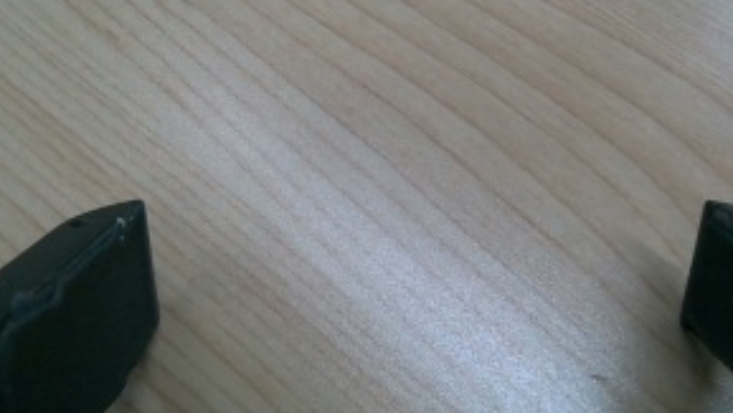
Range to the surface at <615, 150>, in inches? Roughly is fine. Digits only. 4
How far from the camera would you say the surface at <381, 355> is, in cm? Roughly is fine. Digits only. 10
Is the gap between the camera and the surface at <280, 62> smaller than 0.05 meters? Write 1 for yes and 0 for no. 0
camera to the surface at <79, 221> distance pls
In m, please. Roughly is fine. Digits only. 0.08
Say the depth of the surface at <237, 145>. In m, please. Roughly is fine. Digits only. 0.11
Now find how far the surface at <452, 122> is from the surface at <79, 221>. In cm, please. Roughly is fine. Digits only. 7
